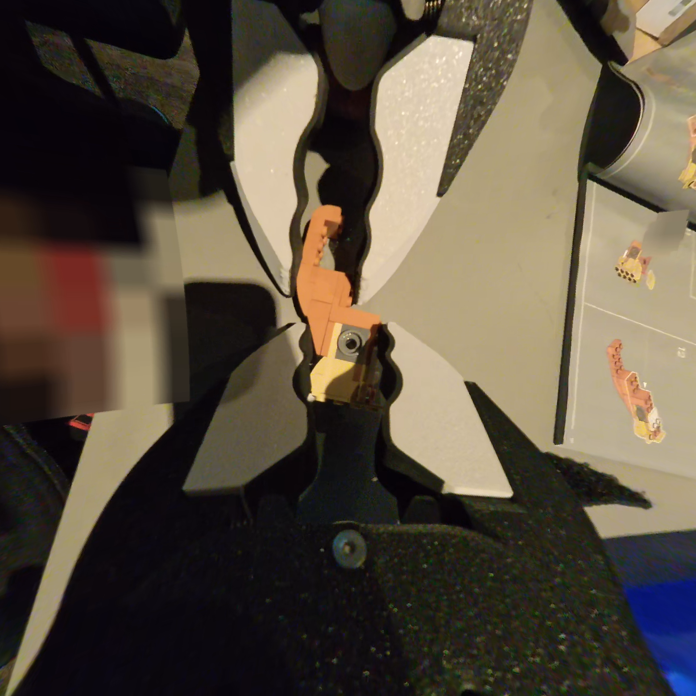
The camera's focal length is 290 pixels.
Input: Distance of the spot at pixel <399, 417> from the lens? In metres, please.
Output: Estimated at 0.080 m.
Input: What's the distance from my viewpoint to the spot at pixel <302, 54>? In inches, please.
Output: About 3.5 in from the camera.
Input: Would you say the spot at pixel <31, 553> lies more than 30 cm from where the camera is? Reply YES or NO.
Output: NO
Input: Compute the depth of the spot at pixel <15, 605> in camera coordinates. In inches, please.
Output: It's about 7.0 in away.
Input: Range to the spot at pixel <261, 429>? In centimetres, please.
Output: Approximately 7.6 cm.
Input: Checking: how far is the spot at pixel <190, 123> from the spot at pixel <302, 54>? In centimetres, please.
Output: My estimate is 9.0 cm.
